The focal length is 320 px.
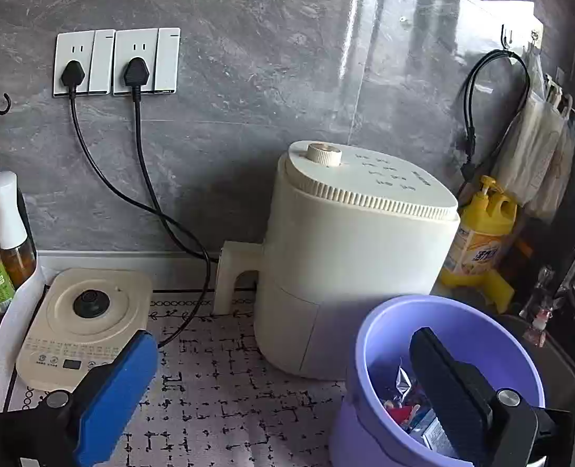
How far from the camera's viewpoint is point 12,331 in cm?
30.8

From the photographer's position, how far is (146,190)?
434mm

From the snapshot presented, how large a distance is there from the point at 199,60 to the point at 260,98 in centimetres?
9.9

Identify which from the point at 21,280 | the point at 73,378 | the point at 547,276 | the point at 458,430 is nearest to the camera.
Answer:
the point at 458,430

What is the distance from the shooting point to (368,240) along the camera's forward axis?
0.921 ft

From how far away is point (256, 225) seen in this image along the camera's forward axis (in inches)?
20.12

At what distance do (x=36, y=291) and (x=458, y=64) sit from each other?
788 mm

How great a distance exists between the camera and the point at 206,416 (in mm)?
316

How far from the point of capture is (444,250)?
1.026ft

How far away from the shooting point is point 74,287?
16.14 inches

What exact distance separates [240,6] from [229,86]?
4.48 inches

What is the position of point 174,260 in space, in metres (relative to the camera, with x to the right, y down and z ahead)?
(-0.179, 0.042, 0.489)

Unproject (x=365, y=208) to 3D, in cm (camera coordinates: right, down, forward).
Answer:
(6.6, -2.1, 26.7)

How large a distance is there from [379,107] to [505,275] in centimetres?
53.0

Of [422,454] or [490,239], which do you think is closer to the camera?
[422,454]

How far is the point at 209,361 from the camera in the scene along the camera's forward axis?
387 millimetres

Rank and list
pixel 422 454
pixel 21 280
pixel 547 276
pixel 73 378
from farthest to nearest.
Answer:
pixel 547 276 > pixel 21 280 > pixel 73 378 > pixel 422 454

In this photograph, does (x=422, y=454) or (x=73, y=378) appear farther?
(x=73, y=378)

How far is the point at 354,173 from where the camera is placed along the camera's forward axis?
318mm

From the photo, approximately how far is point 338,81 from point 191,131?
0.219m

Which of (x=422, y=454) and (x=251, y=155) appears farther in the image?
(x=251, y=155)

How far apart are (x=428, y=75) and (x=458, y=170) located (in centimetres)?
20.1

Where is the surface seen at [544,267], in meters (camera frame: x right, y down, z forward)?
(0.538, 0.066, 0.513)
